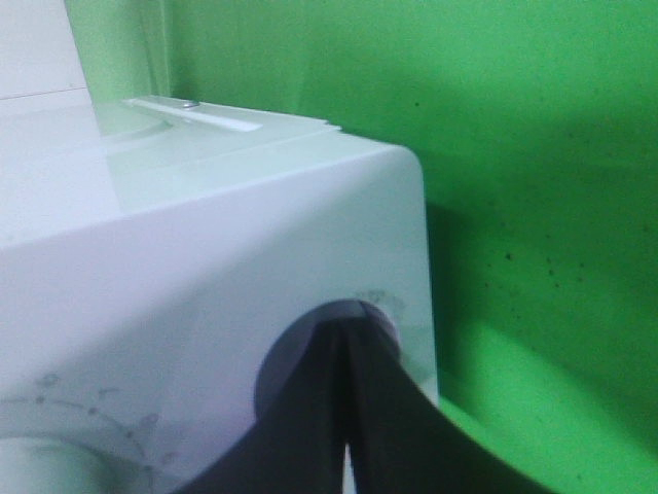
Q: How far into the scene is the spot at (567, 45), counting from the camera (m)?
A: roughly 0.090 meters
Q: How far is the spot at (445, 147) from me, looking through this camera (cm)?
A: roughly 12.2 centimeters
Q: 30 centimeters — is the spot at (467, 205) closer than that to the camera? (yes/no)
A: yes
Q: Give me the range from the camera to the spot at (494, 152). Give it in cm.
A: roughly 11.0 centimeters
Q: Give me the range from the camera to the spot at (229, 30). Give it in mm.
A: roughly 217 millimeters
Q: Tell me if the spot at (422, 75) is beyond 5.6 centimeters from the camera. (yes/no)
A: yes
